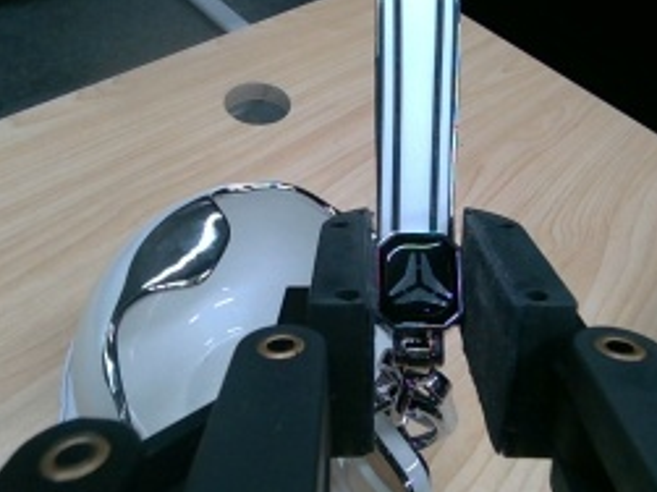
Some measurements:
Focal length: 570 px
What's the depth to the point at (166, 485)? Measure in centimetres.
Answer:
Roughly 6.6 cm from the viewpoint.
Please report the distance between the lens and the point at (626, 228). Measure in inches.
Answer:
About 15.6 in.
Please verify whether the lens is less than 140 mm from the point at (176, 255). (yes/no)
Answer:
no
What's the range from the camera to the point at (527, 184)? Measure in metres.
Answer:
Roughly 0.413 m.
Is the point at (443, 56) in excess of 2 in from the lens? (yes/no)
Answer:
yes
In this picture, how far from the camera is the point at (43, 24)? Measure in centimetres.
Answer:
I'd estimate 150.2 cm.
